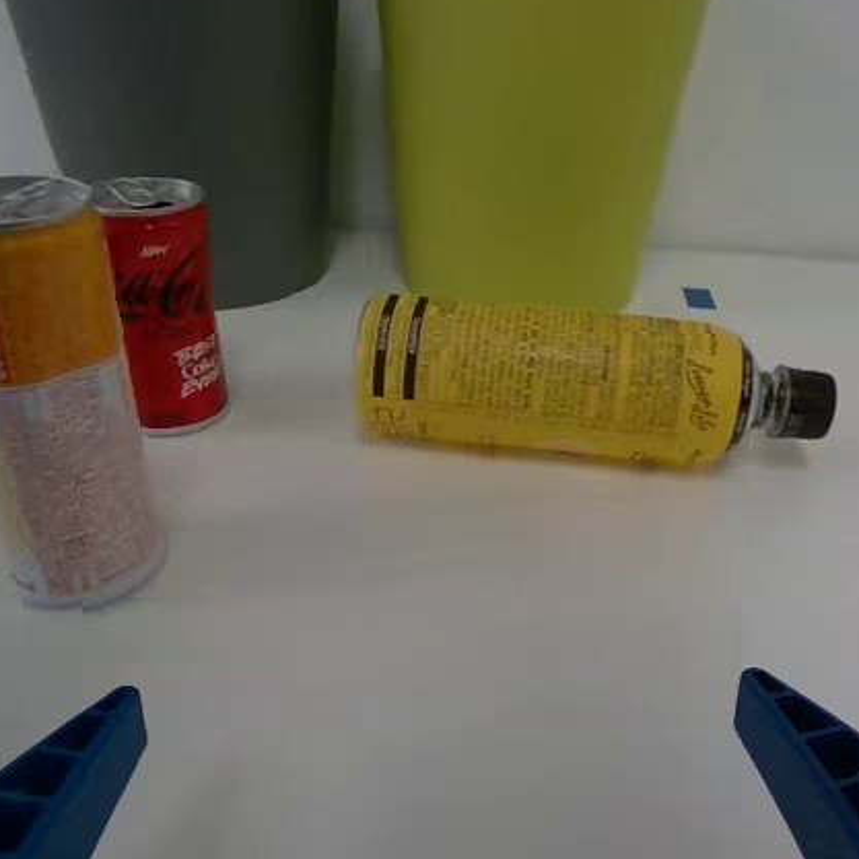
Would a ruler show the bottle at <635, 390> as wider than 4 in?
No
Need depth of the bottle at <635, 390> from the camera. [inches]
13.1 in
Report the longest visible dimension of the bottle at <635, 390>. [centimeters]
20.4 cm
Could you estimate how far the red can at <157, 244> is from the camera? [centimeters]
32.7 cm
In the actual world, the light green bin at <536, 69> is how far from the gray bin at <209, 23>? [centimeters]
16.8 cm
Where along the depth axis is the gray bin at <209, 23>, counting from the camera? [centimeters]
40.5 cm
